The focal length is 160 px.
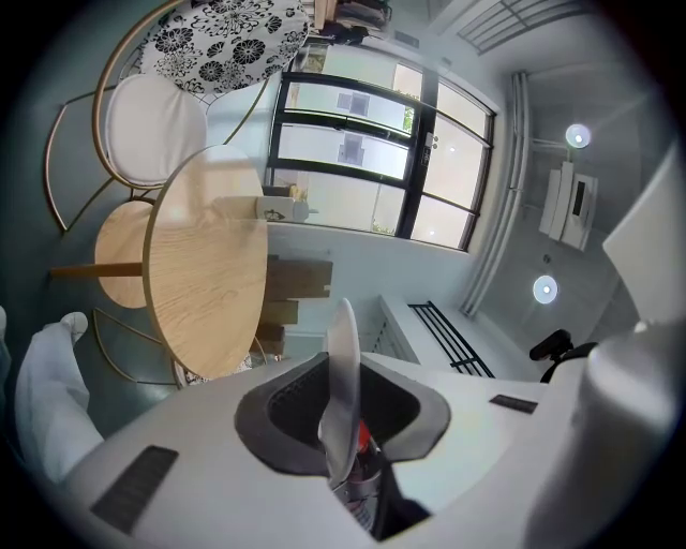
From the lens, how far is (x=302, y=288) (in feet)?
8.38

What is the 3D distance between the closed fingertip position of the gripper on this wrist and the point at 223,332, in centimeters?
34.8

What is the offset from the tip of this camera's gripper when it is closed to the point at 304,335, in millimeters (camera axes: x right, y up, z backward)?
(-759, -1251, -3164)

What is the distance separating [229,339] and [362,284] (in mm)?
2626

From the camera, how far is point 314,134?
2022mm

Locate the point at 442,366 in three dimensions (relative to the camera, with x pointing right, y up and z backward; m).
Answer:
(1.325, -1.206, -1.737)

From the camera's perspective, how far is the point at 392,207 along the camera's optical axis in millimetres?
2690

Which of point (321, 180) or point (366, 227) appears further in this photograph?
point (366, 227)

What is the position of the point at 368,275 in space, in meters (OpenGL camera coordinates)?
(0.488, -0.022, -2.810)

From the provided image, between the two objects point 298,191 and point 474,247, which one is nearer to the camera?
point 298,191

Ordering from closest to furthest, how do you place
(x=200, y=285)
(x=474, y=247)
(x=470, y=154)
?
1. (x=200, y=285)
2. (x=470, y=154)
3. (x=474, y=247)

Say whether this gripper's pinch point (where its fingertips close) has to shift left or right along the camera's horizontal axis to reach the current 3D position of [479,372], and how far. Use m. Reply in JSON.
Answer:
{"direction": "right", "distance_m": 2.136}

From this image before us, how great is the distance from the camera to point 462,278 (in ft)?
10.37

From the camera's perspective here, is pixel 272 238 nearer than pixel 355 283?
Yes

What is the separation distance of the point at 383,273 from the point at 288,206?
2550 millimetres

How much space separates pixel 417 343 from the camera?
204.1 cm

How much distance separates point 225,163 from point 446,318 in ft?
11.85

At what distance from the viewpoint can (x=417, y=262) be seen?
284.1 cm

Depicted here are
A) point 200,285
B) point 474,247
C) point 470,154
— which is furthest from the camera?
point 474,247

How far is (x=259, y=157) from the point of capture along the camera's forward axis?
179.3cm

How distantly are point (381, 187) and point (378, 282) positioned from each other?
1681mm

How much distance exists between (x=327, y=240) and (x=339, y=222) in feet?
1.48

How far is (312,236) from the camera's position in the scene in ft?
7.98

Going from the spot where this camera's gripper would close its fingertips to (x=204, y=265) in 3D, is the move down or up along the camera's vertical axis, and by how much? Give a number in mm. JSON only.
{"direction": "up", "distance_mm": 68}

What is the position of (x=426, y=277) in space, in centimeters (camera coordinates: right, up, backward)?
(170.4, -6.8, -300.0)

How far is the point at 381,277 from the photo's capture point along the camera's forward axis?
2.87 meters

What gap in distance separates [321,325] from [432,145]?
13.044 feet
